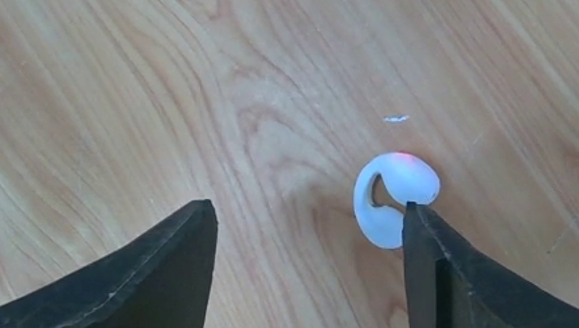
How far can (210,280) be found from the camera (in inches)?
5.61

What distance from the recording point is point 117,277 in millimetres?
95

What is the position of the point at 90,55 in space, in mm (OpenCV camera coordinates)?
(-68, -37, 202)

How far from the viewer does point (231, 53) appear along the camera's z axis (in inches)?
7.33

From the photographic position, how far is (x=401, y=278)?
17.5 cm

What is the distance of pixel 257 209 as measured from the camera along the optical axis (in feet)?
0.615

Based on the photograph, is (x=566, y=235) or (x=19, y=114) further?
(x=19, y=114)

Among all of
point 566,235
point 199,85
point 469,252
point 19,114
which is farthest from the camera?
point 19,114

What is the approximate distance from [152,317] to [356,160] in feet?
0.310

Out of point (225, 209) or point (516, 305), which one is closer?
point (516, 305)

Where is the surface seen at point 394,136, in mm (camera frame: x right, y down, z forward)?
(32, -8, 173)

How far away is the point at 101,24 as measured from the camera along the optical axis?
200 millimetres

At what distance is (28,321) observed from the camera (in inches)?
2.94

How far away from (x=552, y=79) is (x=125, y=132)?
0.137m

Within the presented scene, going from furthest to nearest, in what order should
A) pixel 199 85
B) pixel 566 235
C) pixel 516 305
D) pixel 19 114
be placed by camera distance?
pixel 19 114, pixel 199 85, pixel 566 235, pixel 516 305

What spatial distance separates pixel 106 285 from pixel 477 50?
12.2cm

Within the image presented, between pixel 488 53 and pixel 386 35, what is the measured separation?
3.0 centimetres

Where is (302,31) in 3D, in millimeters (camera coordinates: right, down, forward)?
(4, -41, 179)

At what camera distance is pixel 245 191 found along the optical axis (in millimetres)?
188

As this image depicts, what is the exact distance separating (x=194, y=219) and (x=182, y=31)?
0.280 feet

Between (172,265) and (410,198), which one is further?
(410,198)

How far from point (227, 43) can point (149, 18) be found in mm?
29

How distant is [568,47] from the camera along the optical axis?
156 mm
